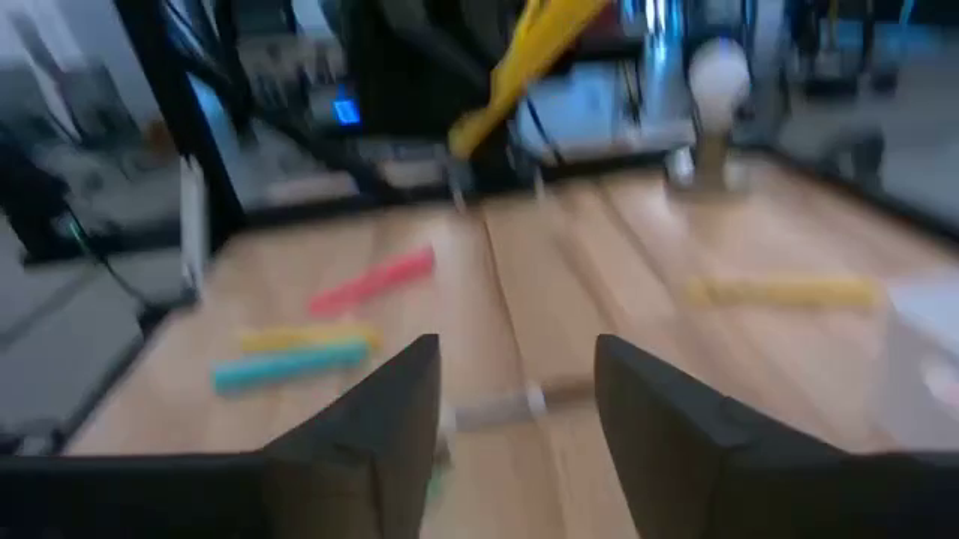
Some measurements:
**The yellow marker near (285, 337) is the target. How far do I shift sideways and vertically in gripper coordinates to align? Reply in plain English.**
The gripper should go 0.177 m to the left and 0.146 m down.

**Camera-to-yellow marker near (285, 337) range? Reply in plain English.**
That's 0.424 m.

